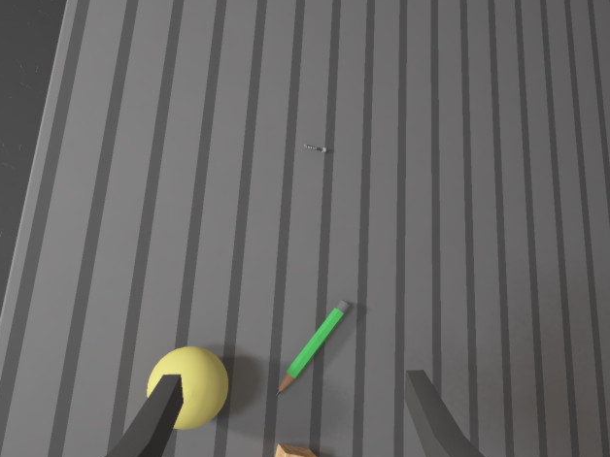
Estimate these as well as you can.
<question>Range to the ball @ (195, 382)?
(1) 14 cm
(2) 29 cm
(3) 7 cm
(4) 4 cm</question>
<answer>(2)</answer>
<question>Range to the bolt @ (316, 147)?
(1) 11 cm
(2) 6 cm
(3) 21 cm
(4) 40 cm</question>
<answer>(4)</answer>
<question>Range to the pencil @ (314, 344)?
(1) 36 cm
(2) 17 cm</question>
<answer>(1)</answer>
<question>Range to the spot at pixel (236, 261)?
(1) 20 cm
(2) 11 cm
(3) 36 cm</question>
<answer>(3)</answer>
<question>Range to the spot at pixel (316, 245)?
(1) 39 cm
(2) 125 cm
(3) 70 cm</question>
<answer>(1)</answer>
